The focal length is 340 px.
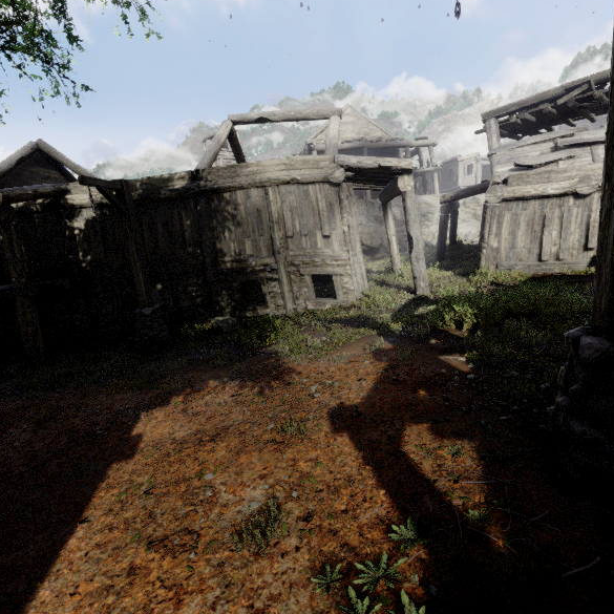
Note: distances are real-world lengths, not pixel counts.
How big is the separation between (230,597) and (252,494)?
1.05 metres

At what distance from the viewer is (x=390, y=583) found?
2231 millimetres

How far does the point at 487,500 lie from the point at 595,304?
192 centimetres

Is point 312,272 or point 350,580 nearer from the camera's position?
point 350,580

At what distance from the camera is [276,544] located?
2801 mm

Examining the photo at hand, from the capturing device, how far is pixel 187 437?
4819 millimetres

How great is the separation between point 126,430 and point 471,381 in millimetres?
5341

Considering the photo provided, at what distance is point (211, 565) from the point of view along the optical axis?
8.90 feet

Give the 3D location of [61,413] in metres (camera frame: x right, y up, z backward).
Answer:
(-4.52, -1.96, -6.32)

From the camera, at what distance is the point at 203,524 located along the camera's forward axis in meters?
3.18

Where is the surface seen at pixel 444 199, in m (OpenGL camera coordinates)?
(6.68, 5.19, -16.14)

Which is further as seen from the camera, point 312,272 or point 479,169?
point 479,169

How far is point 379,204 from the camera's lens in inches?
1124

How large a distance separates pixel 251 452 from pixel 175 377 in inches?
155

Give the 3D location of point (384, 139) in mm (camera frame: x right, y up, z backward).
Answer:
(6935, 14909, -29802)

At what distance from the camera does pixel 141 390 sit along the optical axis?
6.96 meters

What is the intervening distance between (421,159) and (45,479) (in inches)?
1426

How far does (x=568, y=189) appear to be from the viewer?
1018cm

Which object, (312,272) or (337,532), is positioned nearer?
(337,532)

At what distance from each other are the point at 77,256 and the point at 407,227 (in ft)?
37.0

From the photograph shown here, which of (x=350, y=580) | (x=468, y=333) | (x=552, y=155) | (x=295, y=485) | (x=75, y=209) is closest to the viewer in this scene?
(x=350, y=580)

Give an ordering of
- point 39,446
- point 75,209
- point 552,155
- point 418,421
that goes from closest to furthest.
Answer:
point 418,421
point 39,446
point 552,155
point 75,209

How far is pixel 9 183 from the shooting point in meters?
14.9
